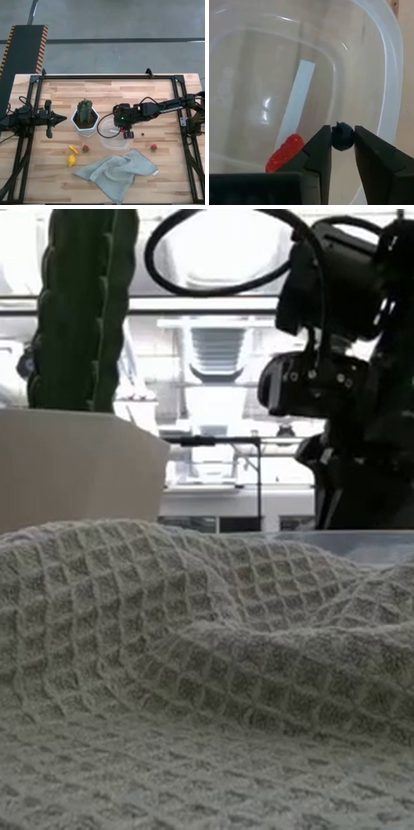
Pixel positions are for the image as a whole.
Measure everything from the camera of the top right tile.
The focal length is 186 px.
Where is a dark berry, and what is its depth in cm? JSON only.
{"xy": [342, 136], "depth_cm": 10.2}
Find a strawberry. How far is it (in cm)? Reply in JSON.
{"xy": [286, 153], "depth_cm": 12.3}
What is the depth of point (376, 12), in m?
0.168
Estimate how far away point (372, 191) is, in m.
0.078
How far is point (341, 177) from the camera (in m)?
0.153
